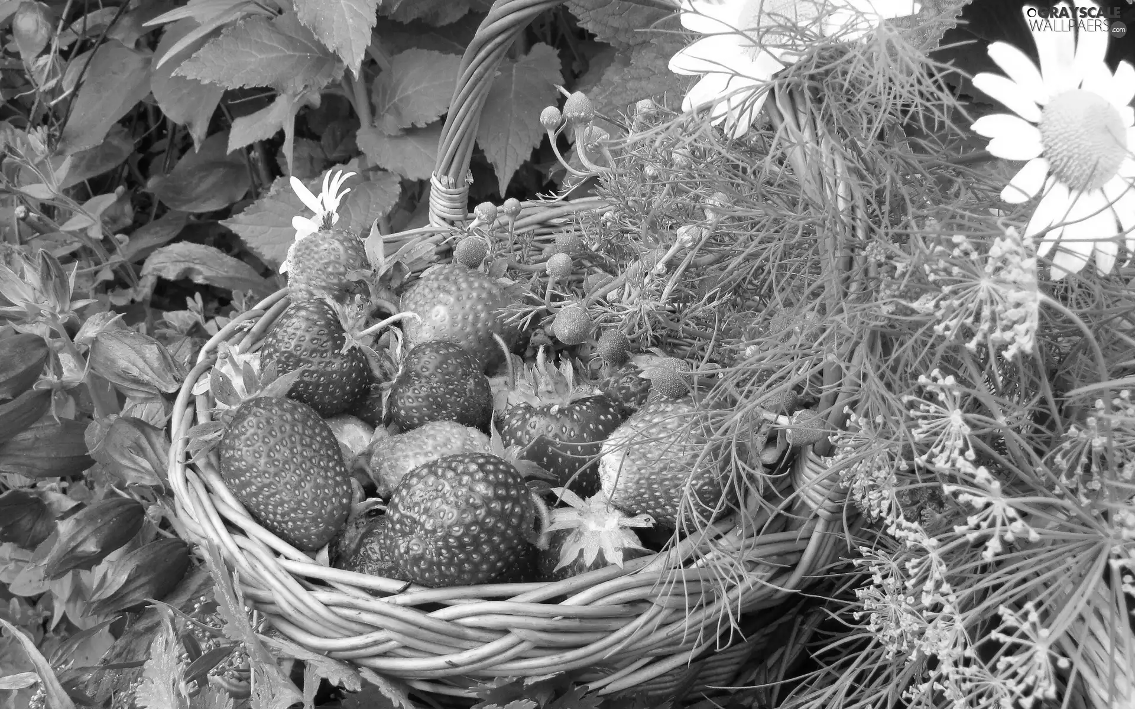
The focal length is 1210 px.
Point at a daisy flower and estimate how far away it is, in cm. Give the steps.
Position in the image: (318, 207)
Opposite edges: (281, 272), (340, 170)
Span in the image = √((340 - 281)² + (272 - 170)²) = 118 px
True span ≈ 3.5 cm
Distance = focal length · true span / span in the image = 1210 · 3.5 / 118 = 35.9 cm
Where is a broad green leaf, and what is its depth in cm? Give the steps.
Position in the image: (265, 57)
Opposite edges: (174, 71), (335, 56)
Span in the image = √((335 - 174)² + (71 - 56)²) = 162 px
True span ≈ 5.7 cm
Distance = focal length · true span / span in the image = 1210 · 5.7 / 162 = 42.6 cm
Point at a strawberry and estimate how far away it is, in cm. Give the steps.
Position in the image: (457, 522)
Opposite edges: (382, 552), (529, 494)
Span in the image = √((529 - 382)² + (552 - 494)²) = 158 px
True span ≈ 3.5 cm
Distance = focal length · true span / span in the image = 1210 · 3.5 / 158 = 26.8 cm
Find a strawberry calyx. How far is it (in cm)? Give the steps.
Position in the image: (594, 529)
Opposite edges: (550, 519), (645, 547)
Span in the image = √((645 - 550)² + (547 - 519)²) = 99 px
True span ≈ 2.3 cm
Distance = focal length · true span / span in the image = 1210 · 2.3 / 99 = 28.1 cm
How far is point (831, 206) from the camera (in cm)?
24.5
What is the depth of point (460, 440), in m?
0.301
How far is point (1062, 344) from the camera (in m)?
0.243
